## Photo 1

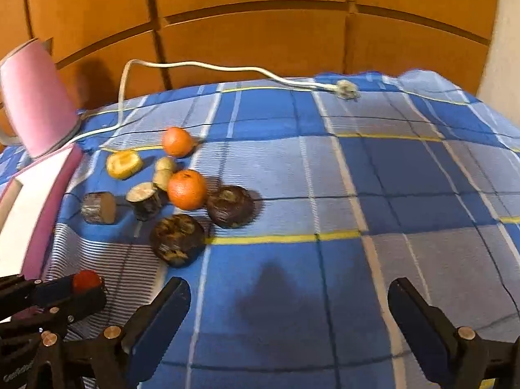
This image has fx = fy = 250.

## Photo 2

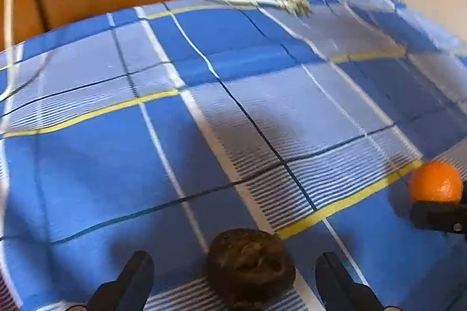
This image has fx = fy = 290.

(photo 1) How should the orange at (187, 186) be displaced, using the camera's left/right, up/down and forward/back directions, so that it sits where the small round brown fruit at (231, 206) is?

right: 43 mm / down: 18 mm / back: 7 mm

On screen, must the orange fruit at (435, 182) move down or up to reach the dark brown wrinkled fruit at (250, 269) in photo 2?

down

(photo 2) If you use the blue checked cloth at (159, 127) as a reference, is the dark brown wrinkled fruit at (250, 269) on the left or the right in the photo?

right

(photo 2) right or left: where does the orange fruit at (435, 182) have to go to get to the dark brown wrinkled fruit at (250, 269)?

left

